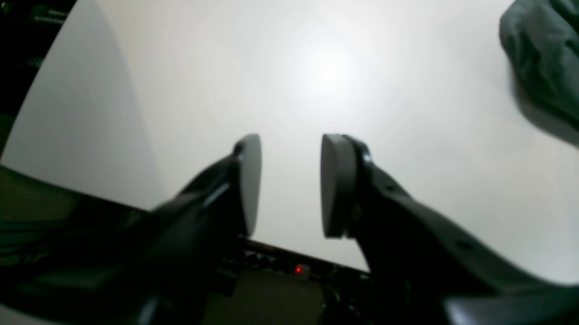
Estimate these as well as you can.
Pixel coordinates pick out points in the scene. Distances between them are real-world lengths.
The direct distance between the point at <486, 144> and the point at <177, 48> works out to 32.9 cm.
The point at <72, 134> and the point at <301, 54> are 24.0 cm apart.
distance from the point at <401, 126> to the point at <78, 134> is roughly 31.4 cm
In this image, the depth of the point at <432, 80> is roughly 25.3 cm.
